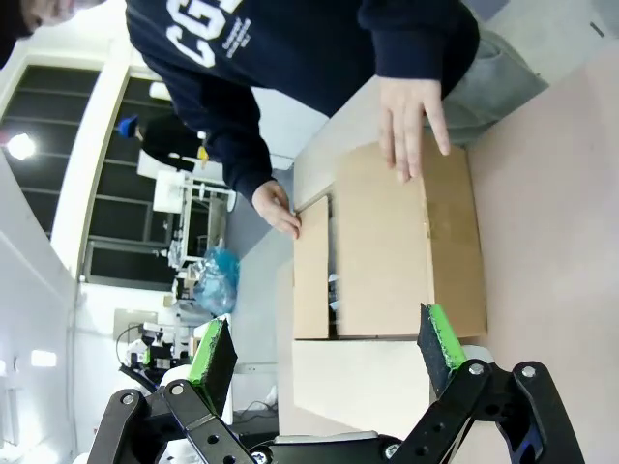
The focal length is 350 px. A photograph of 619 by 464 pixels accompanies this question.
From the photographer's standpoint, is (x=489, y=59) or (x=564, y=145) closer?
(x=564, y=145)

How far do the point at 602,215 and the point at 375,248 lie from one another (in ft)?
0.926

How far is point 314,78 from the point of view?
0.524 m

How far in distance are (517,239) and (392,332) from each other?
0.620ft

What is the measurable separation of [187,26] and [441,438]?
22.62 inches

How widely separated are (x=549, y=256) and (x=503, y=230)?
0.256 feet

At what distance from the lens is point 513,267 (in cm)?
36.6

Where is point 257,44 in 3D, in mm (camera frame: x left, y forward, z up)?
(69, 466, 294)

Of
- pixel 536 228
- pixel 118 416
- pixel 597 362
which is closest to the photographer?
pixel 118 416

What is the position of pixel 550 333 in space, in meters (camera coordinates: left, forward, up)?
(-0.261, 0.302, -0.097)

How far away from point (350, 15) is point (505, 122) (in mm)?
261

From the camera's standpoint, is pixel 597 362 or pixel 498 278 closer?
pixel 597 362

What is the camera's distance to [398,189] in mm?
429

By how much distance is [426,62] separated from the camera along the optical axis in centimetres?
34.1

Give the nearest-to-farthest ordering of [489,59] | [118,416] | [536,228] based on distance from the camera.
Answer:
[118,416], [536,228], [489,59]

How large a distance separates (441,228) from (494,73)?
0.356m

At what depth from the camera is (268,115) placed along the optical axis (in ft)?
6.760

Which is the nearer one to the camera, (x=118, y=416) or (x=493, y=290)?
(x=118, y=416)

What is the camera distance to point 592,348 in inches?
9.79

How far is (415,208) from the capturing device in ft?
1.326

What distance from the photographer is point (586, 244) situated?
27.5 cm

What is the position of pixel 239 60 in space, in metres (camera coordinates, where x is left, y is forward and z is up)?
(0.101, 0.494, 0.284)

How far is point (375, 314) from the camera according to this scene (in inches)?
17.27
